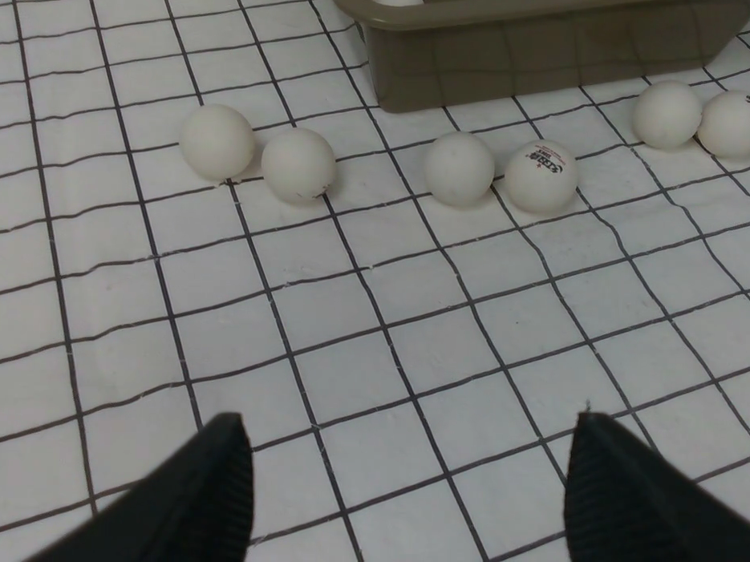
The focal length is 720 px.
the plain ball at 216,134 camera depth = 39.3 centimetres
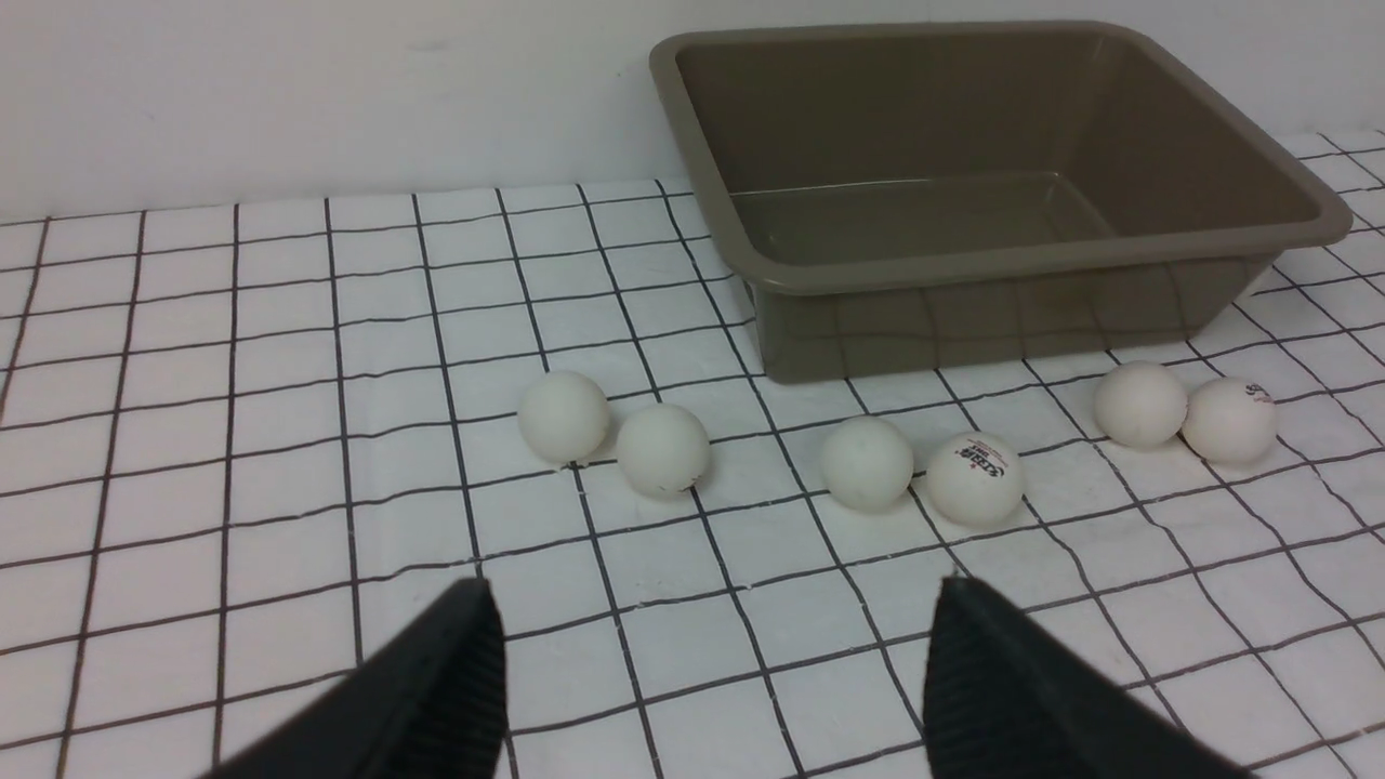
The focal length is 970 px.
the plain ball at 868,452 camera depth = 41.4 centimetres
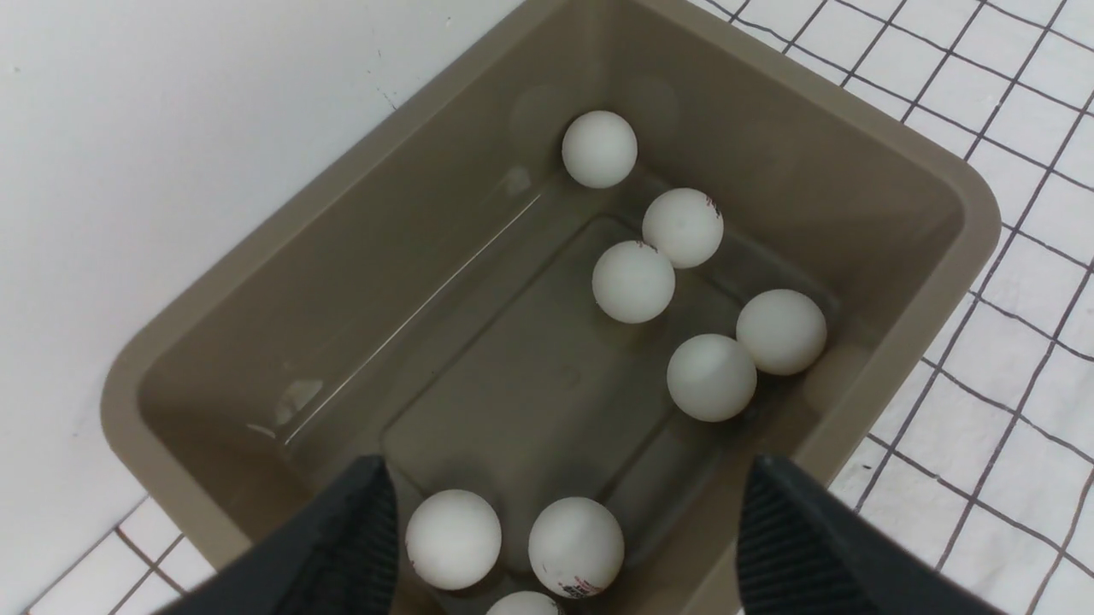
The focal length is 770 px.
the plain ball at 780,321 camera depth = 36.5 centimetres
